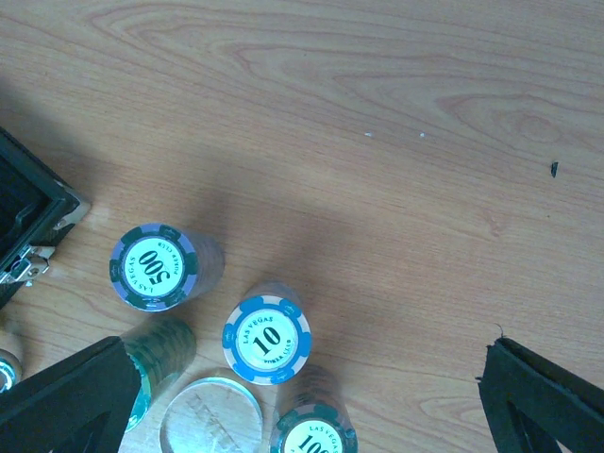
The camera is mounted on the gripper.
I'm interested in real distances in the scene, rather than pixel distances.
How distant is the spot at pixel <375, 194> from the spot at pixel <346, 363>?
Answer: 10.9cm.
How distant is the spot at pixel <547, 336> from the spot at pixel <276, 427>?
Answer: 18.5cm.
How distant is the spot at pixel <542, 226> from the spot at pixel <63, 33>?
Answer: 34.1cm.
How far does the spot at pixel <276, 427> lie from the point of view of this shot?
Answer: 16.5cm.
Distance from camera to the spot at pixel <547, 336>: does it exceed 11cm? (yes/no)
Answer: Yes.
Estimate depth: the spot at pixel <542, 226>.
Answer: 24.0cm.
